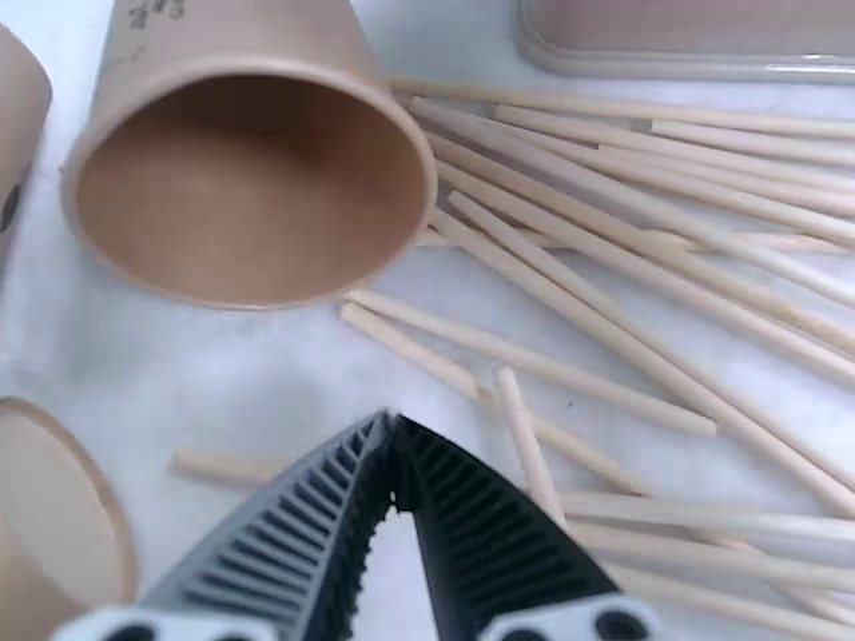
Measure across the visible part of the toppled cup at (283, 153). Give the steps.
True span ≈ 6.1 cm
Opposite edges: (71, 153), (432, 153)
Apparent span = 432 - 71 = 361 px
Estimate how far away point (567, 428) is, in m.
0.146
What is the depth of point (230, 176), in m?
0.152
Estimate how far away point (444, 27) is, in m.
0.173
